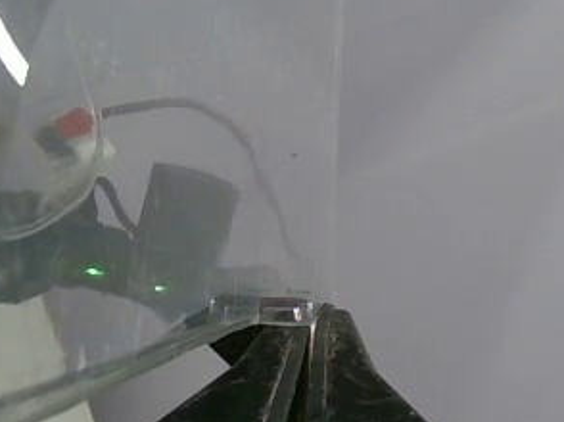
How far is pixel (371, 213) from where the picture was taken?
Answer: Estimated at 96.8 centimeters.
Report the depth value at pixel (376, 330).
Answer: Its depth is about 94.4 centimeters.
Are the camera and pixel (501, 66) separated by more than 200 centimeters? Return a boolean.
Answer: False
the camera and pixel (557, 361) less than 200 centimeters apart? Return a boolean.
Answer: True
How far does the camera sit from pixel (415, 194)?
Answer: Estimated at 96.2 centimeters.
distance pixel (421, 375) and pixel (557, 361)
Answer: Best guess: 16.8 centimeters.
Please compute the straight-line distance between pixel (415, 194) and pixel (371, 213).
Answer: It's about 6.2 centimeters.
